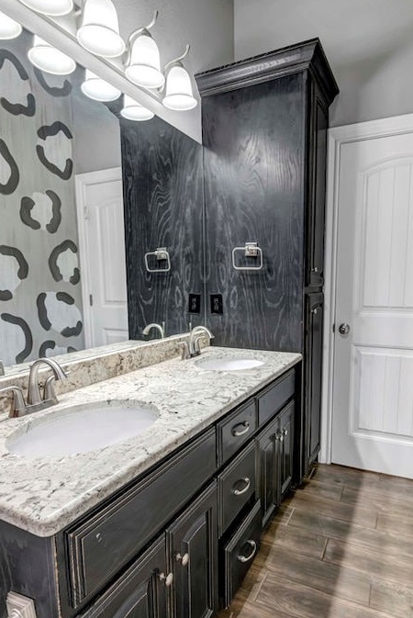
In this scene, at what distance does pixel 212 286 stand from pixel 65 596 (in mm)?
1653

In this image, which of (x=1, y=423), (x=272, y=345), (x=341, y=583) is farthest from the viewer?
(x=272, y=345)

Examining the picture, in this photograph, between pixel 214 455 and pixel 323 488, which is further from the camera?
pixel 323 488

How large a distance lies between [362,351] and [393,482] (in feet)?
2.68

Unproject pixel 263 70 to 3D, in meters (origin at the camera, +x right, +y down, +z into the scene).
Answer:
(0.30, -1.21, 1.89)

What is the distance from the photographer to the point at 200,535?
41.7 inches

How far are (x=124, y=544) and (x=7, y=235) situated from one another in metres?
0.91

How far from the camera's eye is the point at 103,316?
5.00ft

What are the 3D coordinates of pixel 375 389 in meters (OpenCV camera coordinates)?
(1.07, 0.51, 2.18)

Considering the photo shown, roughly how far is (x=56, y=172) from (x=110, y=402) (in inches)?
31.3

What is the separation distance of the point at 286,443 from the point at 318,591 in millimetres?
624

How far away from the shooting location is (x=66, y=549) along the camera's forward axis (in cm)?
66

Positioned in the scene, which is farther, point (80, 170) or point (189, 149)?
point (189, 149)

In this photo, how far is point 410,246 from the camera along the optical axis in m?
2.03

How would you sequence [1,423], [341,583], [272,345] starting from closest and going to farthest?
[1,423] → [341,583] → [272,345]

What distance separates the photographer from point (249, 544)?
1373 mm

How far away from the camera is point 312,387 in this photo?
6.95 feet

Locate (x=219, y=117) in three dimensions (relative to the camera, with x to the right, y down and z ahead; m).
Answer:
(0.08, -1.06, 2.09)

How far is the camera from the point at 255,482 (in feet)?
4.75

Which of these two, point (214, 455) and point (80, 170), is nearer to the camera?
point (214, 455)

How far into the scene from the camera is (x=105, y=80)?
4.90 ft

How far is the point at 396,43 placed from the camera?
201 centimetres
